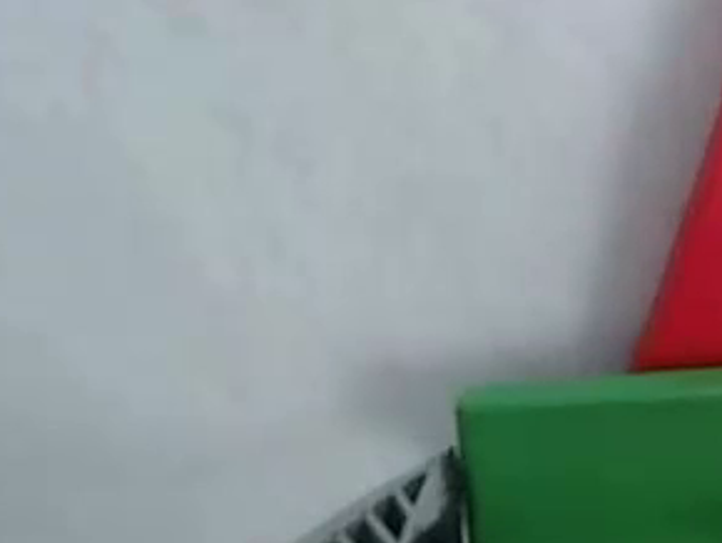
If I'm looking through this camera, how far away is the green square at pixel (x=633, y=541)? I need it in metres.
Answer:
Roughly 0.118 m from the viewpoint.
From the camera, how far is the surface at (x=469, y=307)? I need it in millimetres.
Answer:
About 126 mm.
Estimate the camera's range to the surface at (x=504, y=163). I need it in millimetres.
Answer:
The surface at (x=504, y=163) sits about 121 mm away.
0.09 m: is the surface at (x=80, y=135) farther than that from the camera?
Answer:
yes
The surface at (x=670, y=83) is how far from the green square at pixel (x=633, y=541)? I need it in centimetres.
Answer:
Around 4.9 cm.
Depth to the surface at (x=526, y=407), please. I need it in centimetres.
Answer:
Looks like 11.9 cm.
